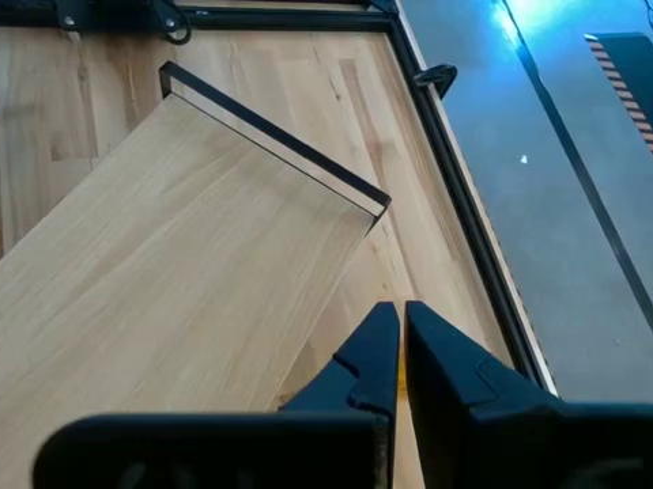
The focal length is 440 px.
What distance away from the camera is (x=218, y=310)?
31.4 centimetres

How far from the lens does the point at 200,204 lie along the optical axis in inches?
13.38

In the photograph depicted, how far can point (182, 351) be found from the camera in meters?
0.298

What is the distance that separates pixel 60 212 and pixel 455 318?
1.327 ft

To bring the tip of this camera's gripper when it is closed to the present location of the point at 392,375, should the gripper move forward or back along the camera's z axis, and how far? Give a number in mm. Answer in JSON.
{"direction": "back", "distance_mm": 40}

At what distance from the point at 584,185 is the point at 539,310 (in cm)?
66.9

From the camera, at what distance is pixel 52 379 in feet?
0.907

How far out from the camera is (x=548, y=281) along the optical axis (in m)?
1.607

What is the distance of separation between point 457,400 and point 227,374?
10.26 inches

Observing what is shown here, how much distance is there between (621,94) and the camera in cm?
213.4

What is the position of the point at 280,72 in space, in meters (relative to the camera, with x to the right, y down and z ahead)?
(-0.060, -0.228, 0.591)

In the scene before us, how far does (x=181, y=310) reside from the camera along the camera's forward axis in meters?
0.308

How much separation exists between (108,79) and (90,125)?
0.067m

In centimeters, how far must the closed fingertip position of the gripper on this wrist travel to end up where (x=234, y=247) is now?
24.1

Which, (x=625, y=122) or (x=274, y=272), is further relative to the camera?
(x=625, y=122)

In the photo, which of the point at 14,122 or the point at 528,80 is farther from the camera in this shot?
the point at 528,80

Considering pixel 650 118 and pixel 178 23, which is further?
pixel 650 118

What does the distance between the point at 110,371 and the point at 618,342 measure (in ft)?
5.925

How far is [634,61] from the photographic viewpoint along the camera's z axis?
7.439 feet

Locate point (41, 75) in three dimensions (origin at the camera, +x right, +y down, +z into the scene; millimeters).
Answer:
(-316, -188, 510)

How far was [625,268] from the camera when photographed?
1.716m

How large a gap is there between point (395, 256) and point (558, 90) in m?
1.971

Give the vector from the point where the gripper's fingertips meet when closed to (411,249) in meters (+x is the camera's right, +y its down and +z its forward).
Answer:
(0.086, -0.013, 0.427)

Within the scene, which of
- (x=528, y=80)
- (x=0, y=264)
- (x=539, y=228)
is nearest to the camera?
(x=0, y=264)

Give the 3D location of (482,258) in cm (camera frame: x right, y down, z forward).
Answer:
(19.6, 1.8, 54.3)

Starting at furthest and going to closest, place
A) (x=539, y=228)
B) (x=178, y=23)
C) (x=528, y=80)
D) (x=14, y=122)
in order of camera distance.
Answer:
(x=528, y=80) > (x=539, y=228) > (x=178, y=23) > (x=14, y=122)

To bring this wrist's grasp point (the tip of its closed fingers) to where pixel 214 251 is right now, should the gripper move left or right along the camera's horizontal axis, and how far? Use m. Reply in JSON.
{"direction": "left", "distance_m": 0.100}
